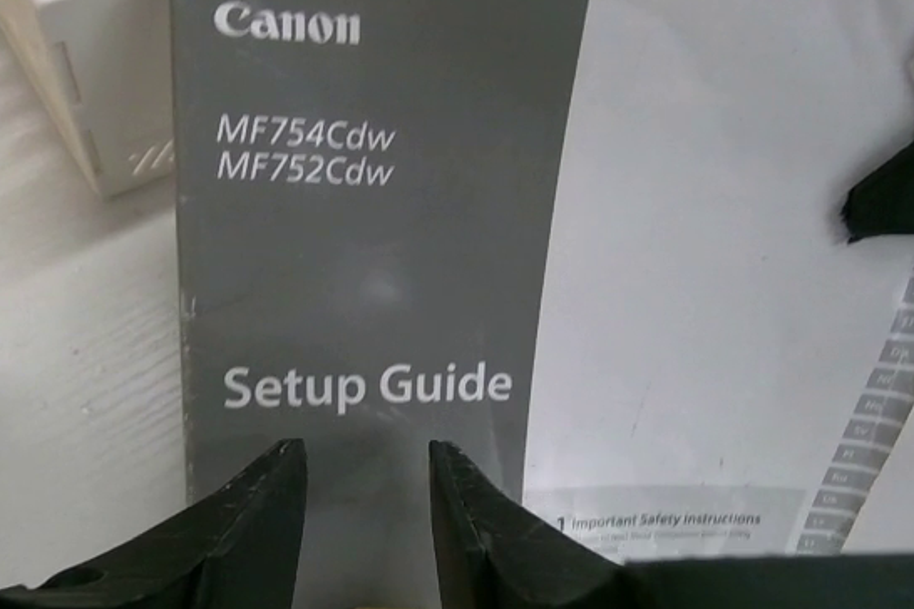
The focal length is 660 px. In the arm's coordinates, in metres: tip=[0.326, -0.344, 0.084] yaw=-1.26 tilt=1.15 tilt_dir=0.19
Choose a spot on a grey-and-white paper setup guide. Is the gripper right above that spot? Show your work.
Grey-and-white paper setup guide: at (367, 223)
Going straight down, the gripper lands at: (356, 457)
Gap right in the picture ≈ -0.002 m
Gap up in the picture ≈ 0.049 m
Picture right, in the arm's axes = (cos(yaw), sin(yaw)) = (cos(-1.26), sin(-1.26)) = (0.306, -0.952)
Picture up, in the arm's axes = (-sin(yaw), cos(yaw)) = (0.952, 0.306)
Move = gap right × picture right + gap up × picture up = -0.002 × (0.306, -0.952) + 0.049 × (0.952, 0.306) = (0.046, 0.017) m
Goal = tip + move = (0.326, -0.344) + (0.046, 0.017) = (0.372, -0.327) m
Length of the move = √(0.046² + 0.017²) = 0.049 m
Lined up (within 0.02 m)? 0.049 ≥ 0.02, so no
